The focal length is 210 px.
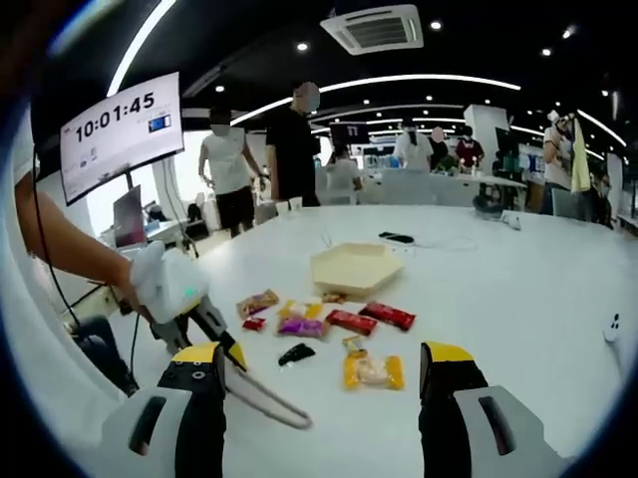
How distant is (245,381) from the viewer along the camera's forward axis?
0.771 feet

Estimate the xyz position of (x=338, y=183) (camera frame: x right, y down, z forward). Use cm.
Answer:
(17.3, -71.7, 230.4)

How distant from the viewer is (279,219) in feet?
3.655

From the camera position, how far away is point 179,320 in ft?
0.661

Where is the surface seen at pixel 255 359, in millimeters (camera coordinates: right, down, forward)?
(-102, 171, 274)

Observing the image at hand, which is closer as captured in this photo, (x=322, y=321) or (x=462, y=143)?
(x=322, y=321)

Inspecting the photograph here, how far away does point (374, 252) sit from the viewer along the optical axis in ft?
1.750

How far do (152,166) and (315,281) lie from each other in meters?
5.022

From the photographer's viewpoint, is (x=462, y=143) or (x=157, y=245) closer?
(x=157, y=245)

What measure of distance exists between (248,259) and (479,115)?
6.066 m

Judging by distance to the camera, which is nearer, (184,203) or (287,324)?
(287,324)

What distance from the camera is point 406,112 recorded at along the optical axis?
4884 millimetres

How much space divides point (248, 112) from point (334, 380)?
5.594m

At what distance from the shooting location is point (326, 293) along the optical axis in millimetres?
416

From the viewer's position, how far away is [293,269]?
1.781 ft

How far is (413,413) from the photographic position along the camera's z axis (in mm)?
164

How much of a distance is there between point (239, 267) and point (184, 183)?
4.851 metres
